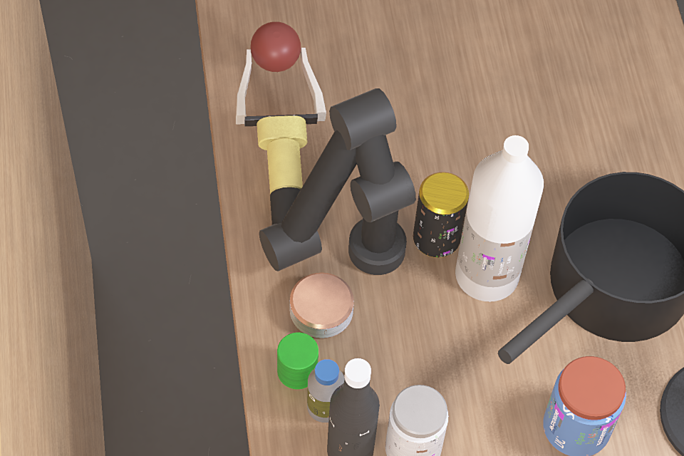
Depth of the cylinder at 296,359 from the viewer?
The depth is 2.03m.

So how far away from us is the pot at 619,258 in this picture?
2.20m from the camera.

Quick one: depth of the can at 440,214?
Roughly 2.09m.

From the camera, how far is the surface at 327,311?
Somewhere near 2.10m.

